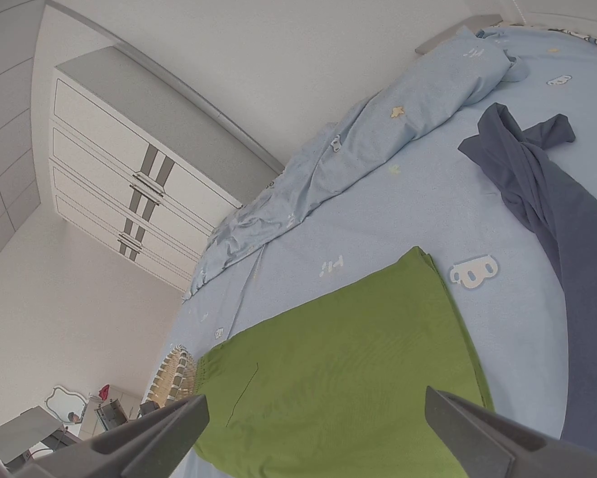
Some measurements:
Given the spot at x=490, y=399 and the spot at x=329, y=277, the farther one from the lens is the spot at x=329, y=277.
Between the spot at x=153, y=270 and the spot at x=131, y=121, the more distant from the lens is the spot at x=153, y=270.
In this photo, of the spot at x=251, y=75 and the spot at x=118, y=237, the more distant one is the spot at x=118, y=237.
The estimated depth of the spot at x=438, y=477 from the camera is 0.091 meters.
Taking depth into account, the spot at x=131, y=121 and the spot at x=118, y=237 are 1.257 meters apart.
The spot at x=438, y=477 lies at a distance from the spot at x=251, y=75 of about 1.736 meters.
